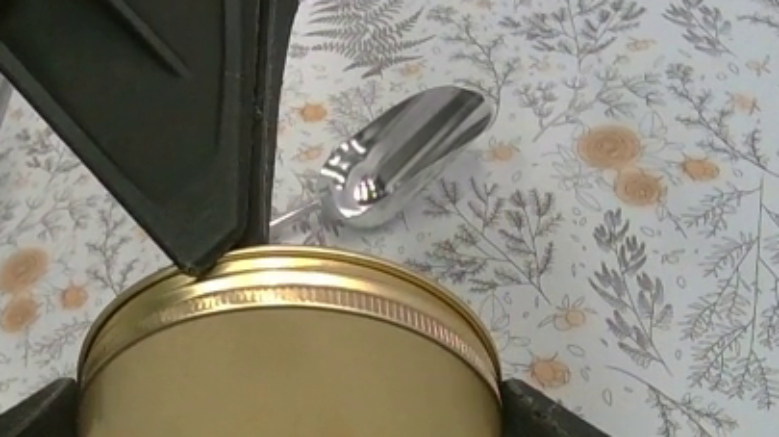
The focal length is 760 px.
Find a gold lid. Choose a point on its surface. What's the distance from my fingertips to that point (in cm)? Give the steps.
Where the fingertips would meet: pixel (291, 396), depth ≈ 14.9 cm
Gold lid: pixel (291, 401), depth ≈ 12.9 cm
Forward = object depth − fingertip depth = 12.9 − 14.9 = -2.0 cm
Right of the fingertips ≈ 0.0 cm
Down from the fingertips ≈ -0.2 cm
Straight-line distance = √(forward² + right² + down²) = √((-2.0)² + 0.0² + (-0.2)²) = 2.0 cm
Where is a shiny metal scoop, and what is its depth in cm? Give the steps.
Position in the image: (389, 160)
Edge pixels: (353, 137), (412, 197)
Span in the image = √((412 − 353)² + (197 − 137)²) = 84 px
Actual span ≈ 5.3 cm
Distance from the camera = focal length × actual span / span in the image = 760 × 5.3 / 84 = 48.0 cm
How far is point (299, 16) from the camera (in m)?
0.65
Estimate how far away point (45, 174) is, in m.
0.59
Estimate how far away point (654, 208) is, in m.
0.45
